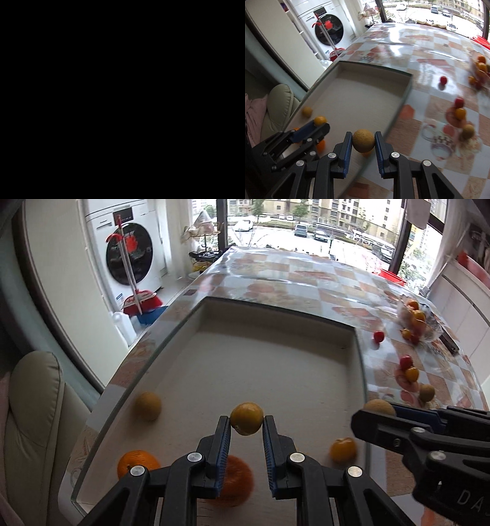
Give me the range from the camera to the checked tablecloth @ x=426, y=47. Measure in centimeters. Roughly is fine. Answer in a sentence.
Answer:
Looking through the camera, the checked tablecloth @ x=426, y=47 is about 28 cm away.
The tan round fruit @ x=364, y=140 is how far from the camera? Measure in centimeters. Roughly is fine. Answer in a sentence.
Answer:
Along the camera's viewing axis, the tan round fruit @ x=364, y=140 is 11 cm out.
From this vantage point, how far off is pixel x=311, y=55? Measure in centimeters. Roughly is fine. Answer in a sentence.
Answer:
From the look of it, pixel x=311, y=55 is 83 cm from the camera.
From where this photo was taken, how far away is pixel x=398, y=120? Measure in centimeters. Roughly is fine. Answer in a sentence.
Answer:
The depth of pixel x=398, y=120 is 18 cm.
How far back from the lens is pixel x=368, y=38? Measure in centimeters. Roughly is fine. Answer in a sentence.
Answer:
Pixel x=368, y=38 appears at a camera distance of 41 cm.
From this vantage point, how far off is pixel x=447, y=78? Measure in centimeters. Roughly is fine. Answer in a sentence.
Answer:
The estimated depth of pixel x=447, y=78 from the camera is 20 cm.
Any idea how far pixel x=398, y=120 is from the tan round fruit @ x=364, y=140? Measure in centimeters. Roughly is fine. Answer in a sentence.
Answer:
The real-world distance between pixel x=398, y=120 and the tan round fruit @ x=364, y=140 is approximately 9 cm.
